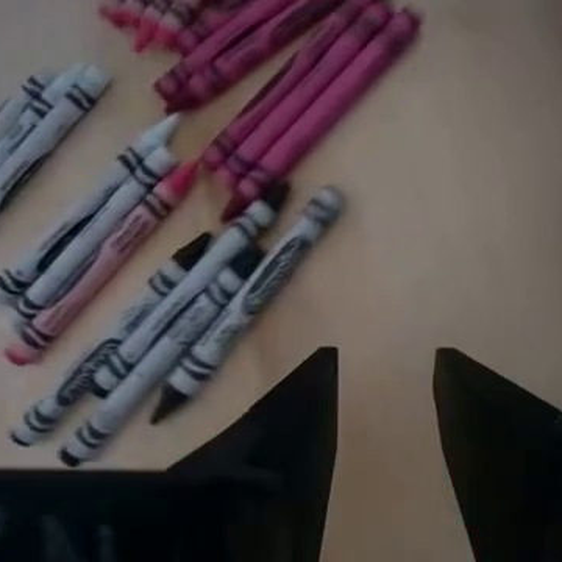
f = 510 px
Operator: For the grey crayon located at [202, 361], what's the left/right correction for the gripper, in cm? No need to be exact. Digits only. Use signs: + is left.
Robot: +5
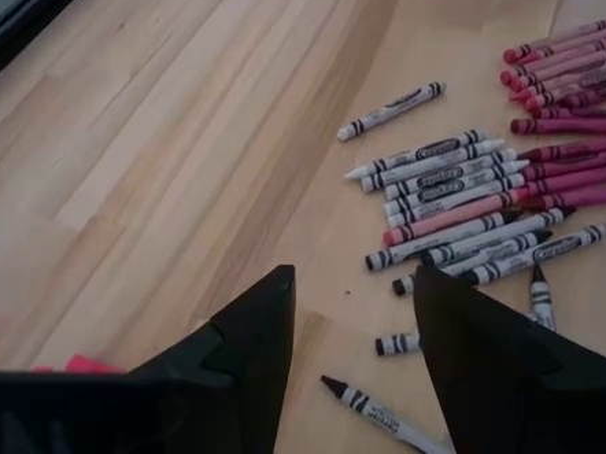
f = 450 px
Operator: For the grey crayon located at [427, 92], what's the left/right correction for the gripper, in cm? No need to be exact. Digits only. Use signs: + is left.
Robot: -6
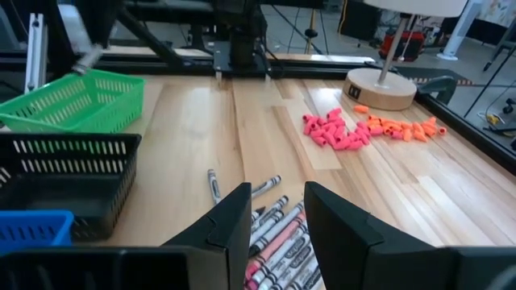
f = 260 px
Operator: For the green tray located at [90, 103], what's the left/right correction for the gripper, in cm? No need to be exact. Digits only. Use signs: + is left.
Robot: +27
